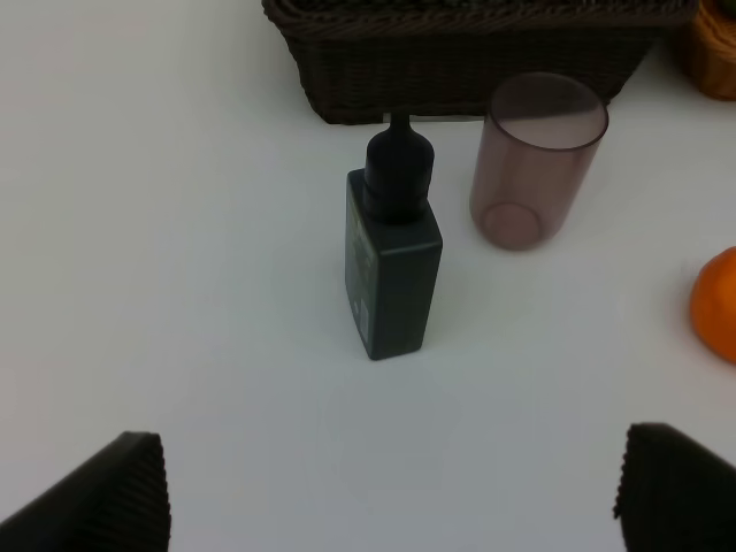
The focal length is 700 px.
What distance is pixel 255,312 from the camera at? 0.428 m, roughly.
What distance is pixel 648,185 from the camera at? 0.511 m, roughly.
What distance is pixel 353,98 from the camera at? 0.501 m, roughly.
What distance is pixel 12,154 from the camera at? 0.496 m, roughly.
